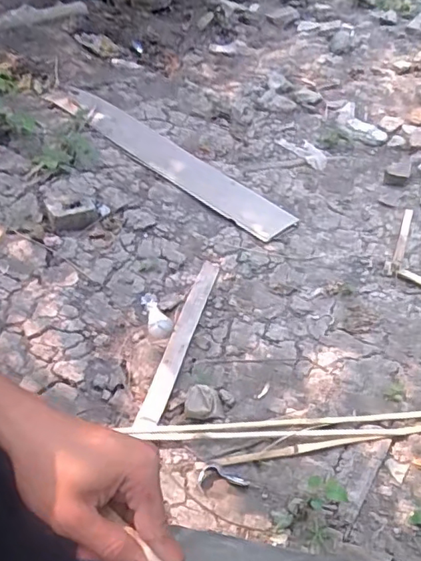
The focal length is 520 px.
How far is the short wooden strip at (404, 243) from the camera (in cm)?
127.2
